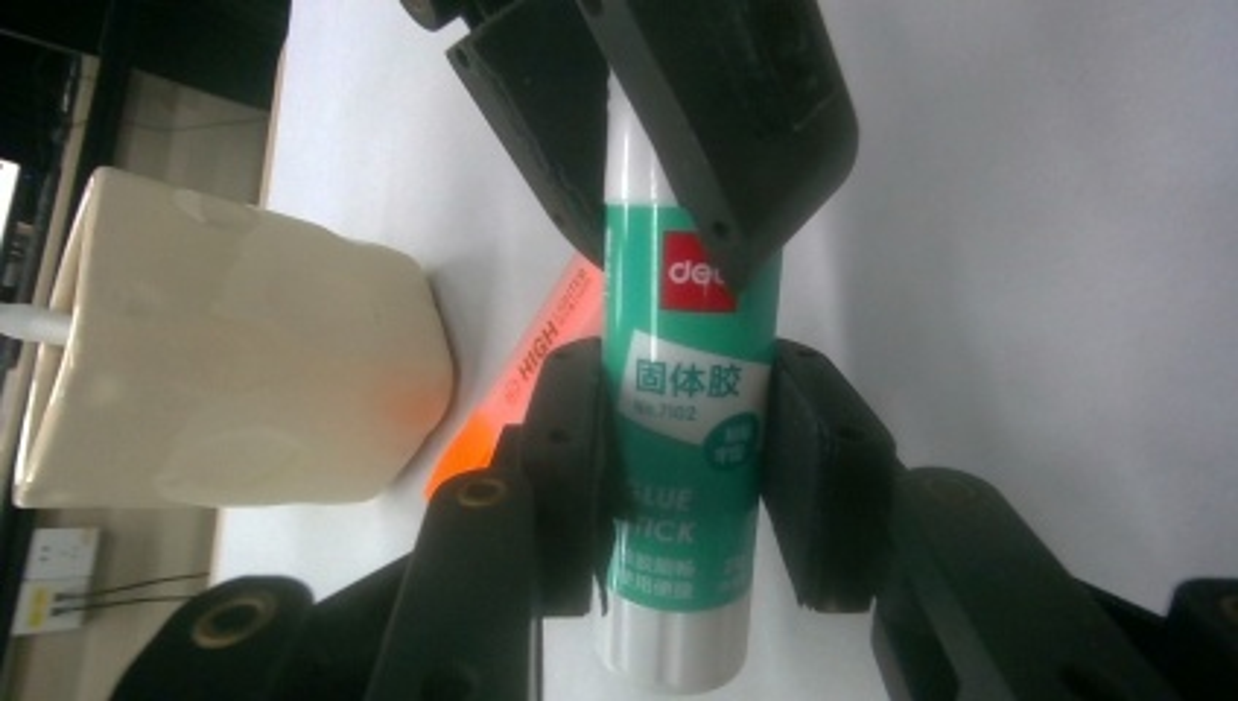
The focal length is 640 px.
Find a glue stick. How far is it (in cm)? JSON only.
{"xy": [690, 331], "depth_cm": 7.4}
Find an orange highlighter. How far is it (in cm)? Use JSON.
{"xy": [570, 316], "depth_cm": 17.1}
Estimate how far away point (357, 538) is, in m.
0.263
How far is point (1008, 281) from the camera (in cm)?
11.2
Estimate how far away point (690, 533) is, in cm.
8.0
